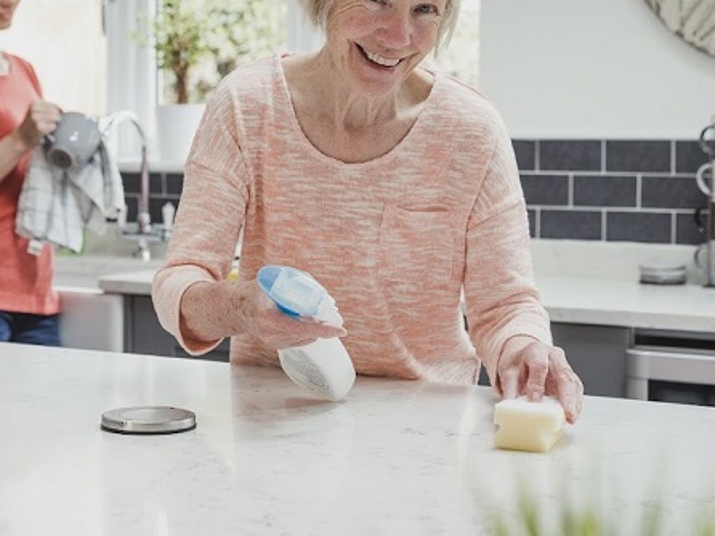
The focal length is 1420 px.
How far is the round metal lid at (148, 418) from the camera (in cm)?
143.9
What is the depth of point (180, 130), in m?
4.094
